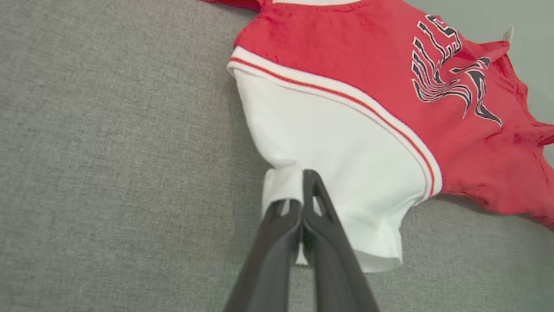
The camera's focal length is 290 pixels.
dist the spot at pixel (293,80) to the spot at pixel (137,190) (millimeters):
107
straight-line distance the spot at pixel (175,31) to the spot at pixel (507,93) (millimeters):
427
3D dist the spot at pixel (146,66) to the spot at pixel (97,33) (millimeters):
34
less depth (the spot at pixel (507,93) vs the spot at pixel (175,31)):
spot at pixel (175,31)
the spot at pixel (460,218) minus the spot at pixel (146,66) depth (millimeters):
56
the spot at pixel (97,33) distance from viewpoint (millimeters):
177
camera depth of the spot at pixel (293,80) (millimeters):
178
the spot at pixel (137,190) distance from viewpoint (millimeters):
151
